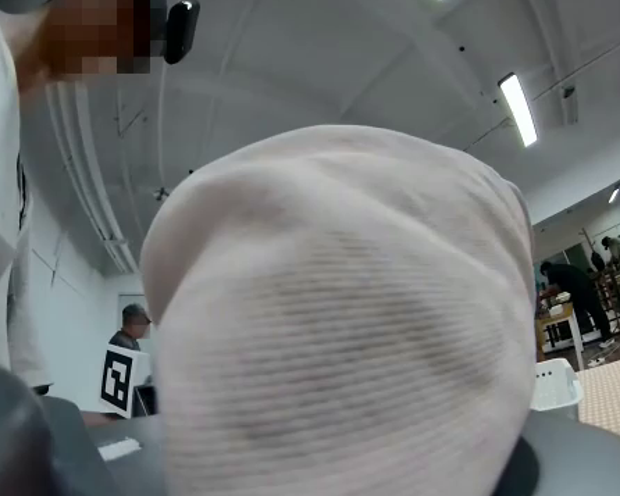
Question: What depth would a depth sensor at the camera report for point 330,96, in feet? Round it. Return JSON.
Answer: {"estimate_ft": 7}

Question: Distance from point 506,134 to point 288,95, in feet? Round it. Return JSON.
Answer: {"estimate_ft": 11}

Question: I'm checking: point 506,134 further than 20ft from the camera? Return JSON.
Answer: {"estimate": false}

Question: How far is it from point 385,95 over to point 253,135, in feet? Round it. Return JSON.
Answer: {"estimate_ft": 5}

